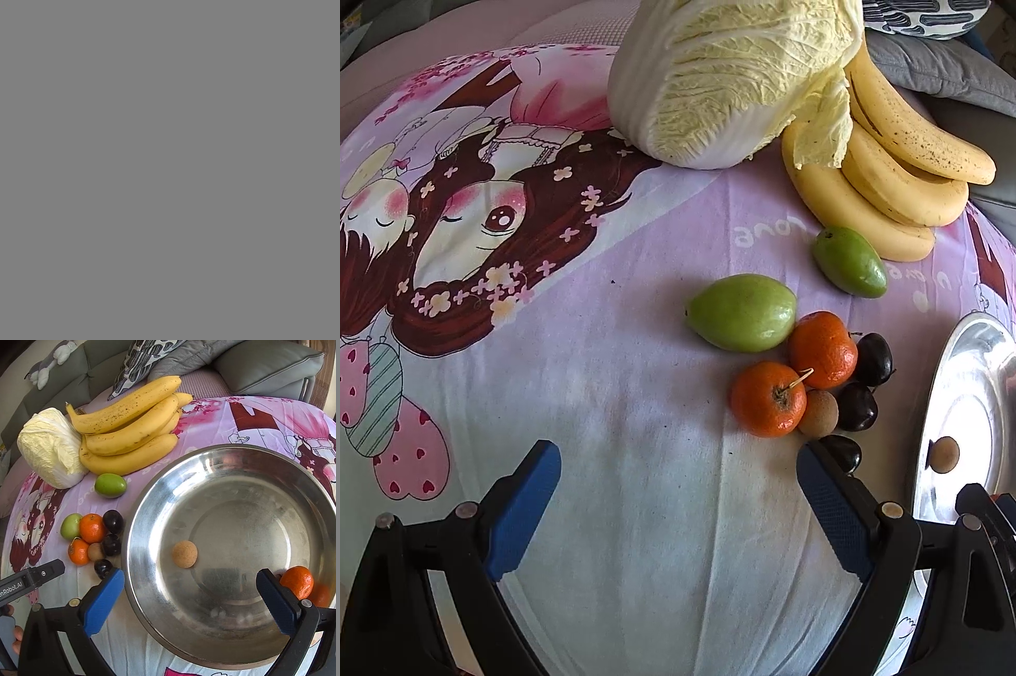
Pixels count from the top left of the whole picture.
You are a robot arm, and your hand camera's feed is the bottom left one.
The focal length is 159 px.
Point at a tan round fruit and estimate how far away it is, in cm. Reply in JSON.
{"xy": [185, 554], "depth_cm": 14.7}
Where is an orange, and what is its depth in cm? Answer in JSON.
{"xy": [298, 580], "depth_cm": 11.1}
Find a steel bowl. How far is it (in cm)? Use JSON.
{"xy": [237, 464], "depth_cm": 18.1}
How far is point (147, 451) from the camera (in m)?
0.216
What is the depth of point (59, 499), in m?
0.256
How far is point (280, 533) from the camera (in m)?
0.157
